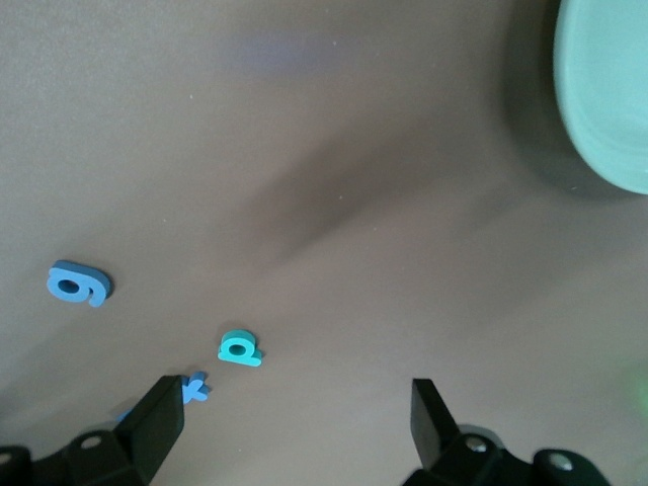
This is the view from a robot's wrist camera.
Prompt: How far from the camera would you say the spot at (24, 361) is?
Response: 0.272 meters

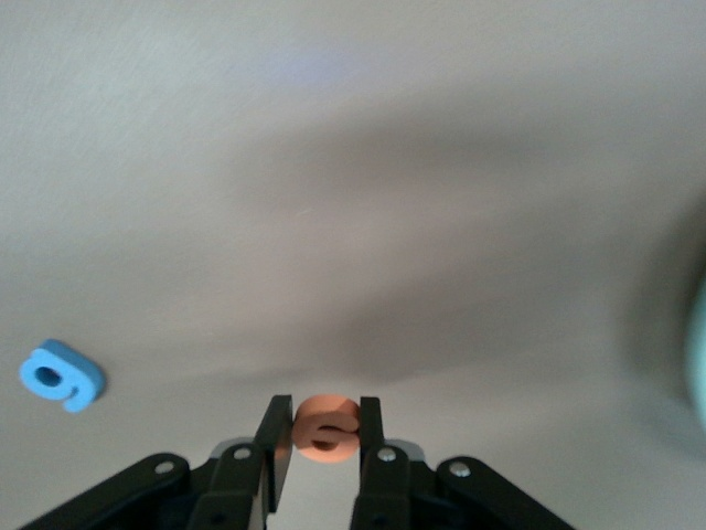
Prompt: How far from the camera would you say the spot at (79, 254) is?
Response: 0.181 meters

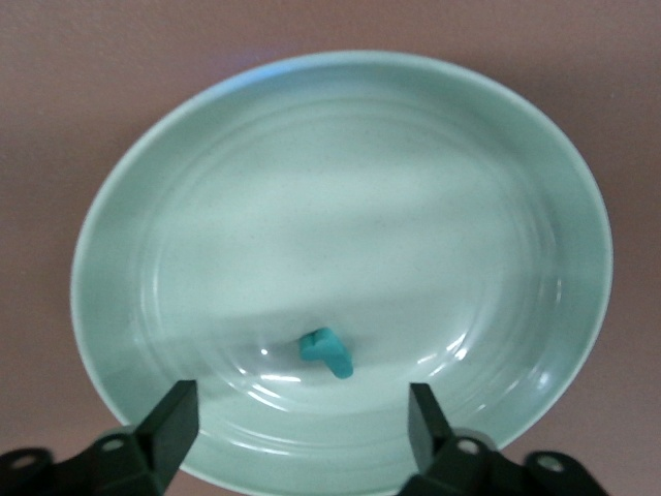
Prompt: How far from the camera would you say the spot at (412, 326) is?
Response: 0.177 meters

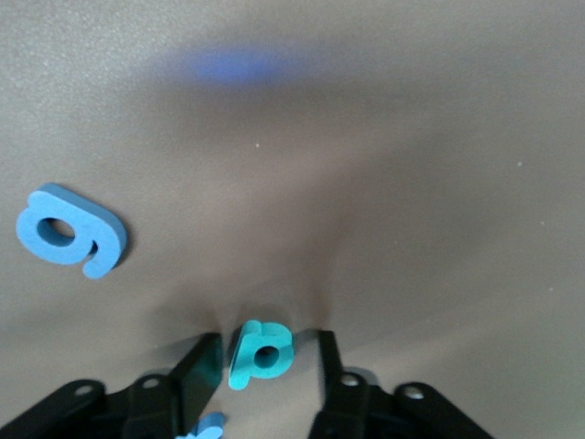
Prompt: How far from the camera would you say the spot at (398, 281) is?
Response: 0.155 meters

